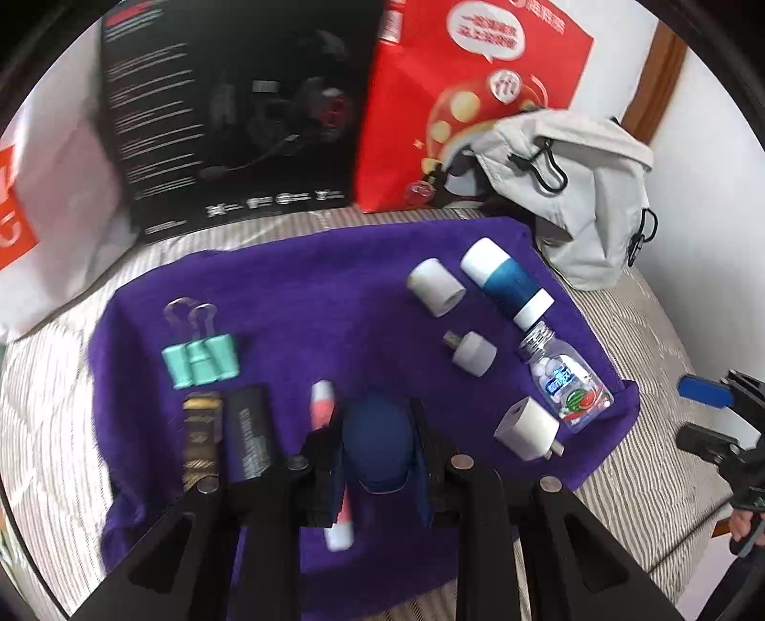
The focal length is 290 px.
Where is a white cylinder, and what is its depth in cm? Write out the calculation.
Position in the image: (435, 287)
Opposite edges: (420, 300), (450, 273)
Apparent size = √((450 − 420)² + (300 − 273)²) = 40 px
Physical size ≈ 2.8 cm
Distance = focal length × physical size ÷ apparent size = 290 × 2.8 ÷ 40 = 20.3 cm
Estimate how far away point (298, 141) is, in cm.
19.2
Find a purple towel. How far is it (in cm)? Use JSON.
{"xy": [335, 287], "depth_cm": 20.2}
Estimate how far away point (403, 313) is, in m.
0.203
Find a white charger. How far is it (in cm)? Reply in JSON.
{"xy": [526, 430], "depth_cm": 14.4}
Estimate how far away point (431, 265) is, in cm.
19.5
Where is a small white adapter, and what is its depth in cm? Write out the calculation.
Position in the image: (474, 354)
Opposite edges: (445, 334), (491, 365)
Apparent size = √((491 − 445)² + (365 − 334)²) = 55 px
Physical size ≈ 3.5 cm
Distance = focal length × physical size ÷ apparent size = 290 × 3.5 ÷ 55 = 18.5 cm
